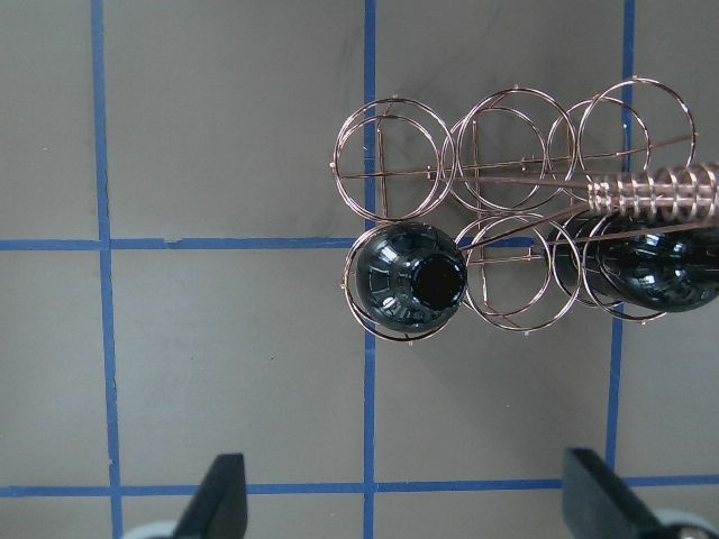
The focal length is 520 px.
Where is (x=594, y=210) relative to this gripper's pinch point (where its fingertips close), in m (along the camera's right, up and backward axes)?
(0.067, 0.079, -0.017)

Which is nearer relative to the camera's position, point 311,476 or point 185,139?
point 185,139

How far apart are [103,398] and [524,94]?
0.483m

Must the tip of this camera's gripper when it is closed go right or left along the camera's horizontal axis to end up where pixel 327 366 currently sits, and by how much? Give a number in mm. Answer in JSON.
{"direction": "left", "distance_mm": 48}

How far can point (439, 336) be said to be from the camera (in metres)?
0.495

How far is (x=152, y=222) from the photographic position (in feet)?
1.561

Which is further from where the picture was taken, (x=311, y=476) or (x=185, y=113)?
(x=311, y=476)

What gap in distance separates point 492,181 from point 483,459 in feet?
0.882

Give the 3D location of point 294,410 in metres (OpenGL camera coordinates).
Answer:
(-0.068, -0.138, -0.497)

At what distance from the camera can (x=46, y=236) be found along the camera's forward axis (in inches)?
18.66

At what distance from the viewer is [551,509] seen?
0.515m

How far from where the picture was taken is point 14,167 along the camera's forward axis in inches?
18.39

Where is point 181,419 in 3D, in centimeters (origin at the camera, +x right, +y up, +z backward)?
(-17.6, -14.6, -49.4)

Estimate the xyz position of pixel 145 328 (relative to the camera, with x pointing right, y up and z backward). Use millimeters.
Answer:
(-206, -58, -485)

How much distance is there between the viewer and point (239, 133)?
471 mm

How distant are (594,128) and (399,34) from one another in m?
0.200

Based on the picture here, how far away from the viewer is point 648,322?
19.66 inches

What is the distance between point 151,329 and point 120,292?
0.044 meters

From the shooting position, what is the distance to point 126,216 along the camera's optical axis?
0.474 metres

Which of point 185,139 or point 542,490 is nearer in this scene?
point 185,139

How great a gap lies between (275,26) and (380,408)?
0.365 m

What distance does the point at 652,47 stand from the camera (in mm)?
475

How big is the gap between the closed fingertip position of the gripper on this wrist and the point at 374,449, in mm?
363

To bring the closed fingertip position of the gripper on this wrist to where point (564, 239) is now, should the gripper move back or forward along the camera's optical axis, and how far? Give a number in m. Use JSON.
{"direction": "forward", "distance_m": 0.256}

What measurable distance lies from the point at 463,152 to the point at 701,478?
1.328 feet
